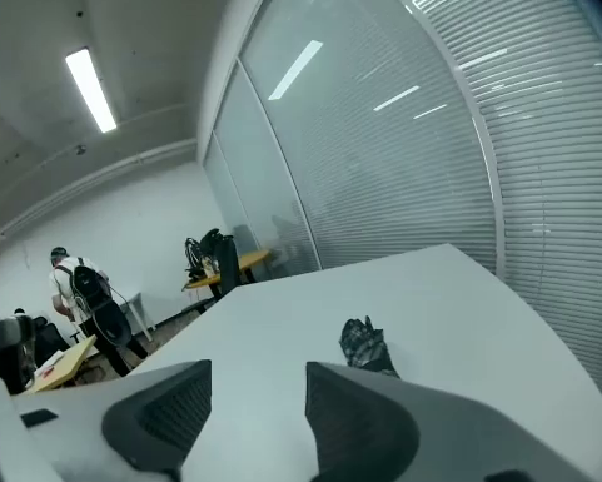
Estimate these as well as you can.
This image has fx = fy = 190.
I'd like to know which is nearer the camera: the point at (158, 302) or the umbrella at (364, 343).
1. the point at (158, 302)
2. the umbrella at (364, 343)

2

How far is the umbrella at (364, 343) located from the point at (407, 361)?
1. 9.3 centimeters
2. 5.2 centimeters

1

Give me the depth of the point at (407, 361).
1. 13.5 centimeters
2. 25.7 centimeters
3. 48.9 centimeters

2

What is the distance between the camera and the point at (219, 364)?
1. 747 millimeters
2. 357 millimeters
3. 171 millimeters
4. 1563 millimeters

2

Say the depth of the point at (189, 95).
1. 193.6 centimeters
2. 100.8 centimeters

1

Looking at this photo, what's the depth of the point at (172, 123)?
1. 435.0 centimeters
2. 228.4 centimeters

2

